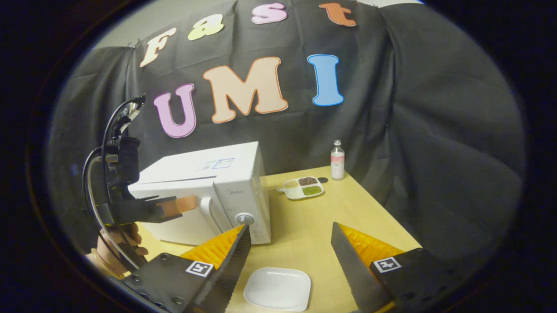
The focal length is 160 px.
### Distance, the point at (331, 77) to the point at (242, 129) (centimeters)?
They're about 51.3 cm apart.

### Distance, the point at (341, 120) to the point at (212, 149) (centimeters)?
They're about 59.7 cm apart.

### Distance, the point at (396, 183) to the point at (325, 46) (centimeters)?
They're about 93.5 cm apart.

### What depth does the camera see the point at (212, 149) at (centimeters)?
It's about 52.6 cm away.

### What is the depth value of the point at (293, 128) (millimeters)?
About 728 mm.

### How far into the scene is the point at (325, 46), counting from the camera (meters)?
It's about 0.572 m away.

